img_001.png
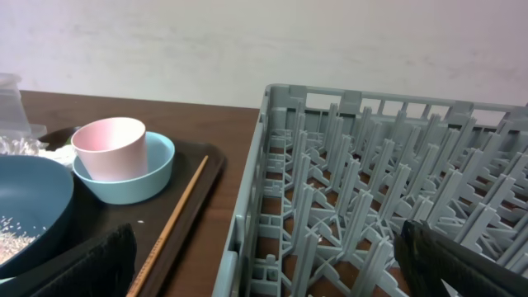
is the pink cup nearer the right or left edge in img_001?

left

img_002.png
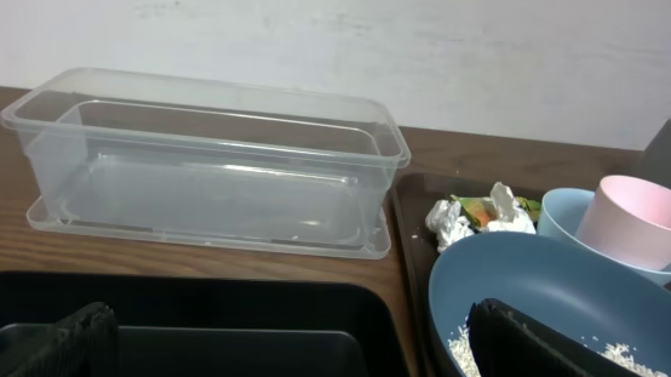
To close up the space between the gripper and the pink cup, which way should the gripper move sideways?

right

